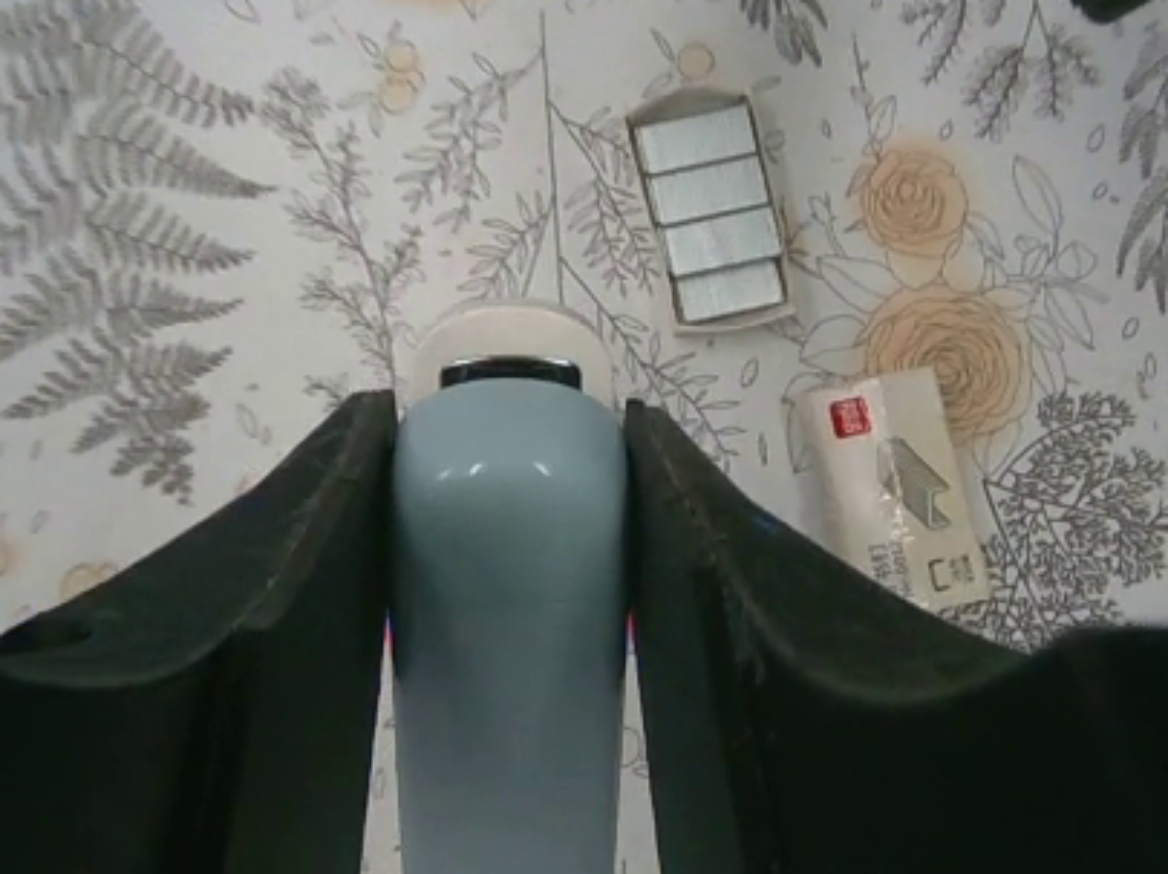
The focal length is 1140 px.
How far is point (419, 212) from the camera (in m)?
0.290
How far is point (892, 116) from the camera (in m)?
0.284
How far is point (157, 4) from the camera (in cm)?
30.0
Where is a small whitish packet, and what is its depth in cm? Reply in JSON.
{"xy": [901, 517], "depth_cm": 25.6}
